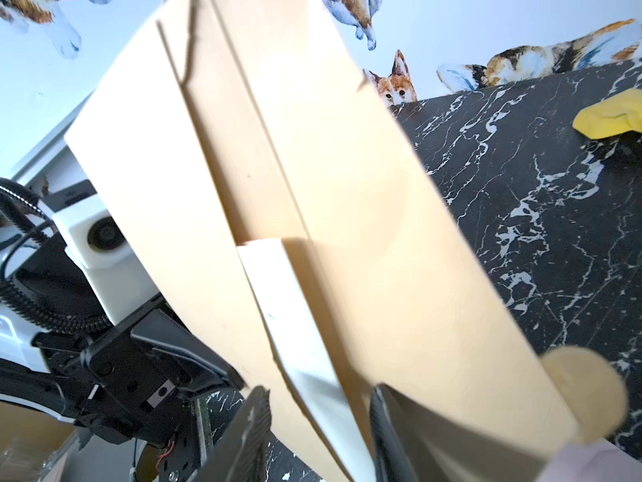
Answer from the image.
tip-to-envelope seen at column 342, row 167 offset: Right: 0.005 m / up: 0.074 m / forward: 0.001 m.
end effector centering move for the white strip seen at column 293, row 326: Left: 0.010 m / up: 0.022 m.
